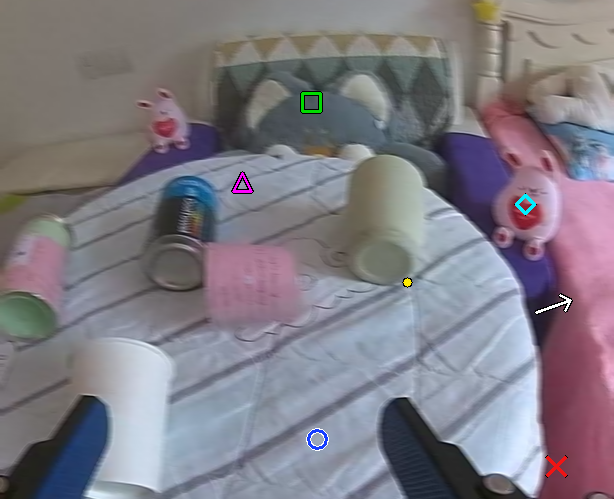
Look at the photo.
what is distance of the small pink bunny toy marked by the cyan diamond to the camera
570 millimeters
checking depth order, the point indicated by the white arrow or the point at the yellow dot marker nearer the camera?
the point at the yellow dot marker
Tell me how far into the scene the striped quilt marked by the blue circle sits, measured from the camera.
230 millimeters
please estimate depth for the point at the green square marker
956 millimeters
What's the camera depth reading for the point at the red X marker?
444 millimeters
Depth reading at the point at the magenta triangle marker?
499 millimeters
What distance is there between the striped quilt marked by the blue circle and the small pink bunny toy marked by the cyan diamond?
513 millimeters
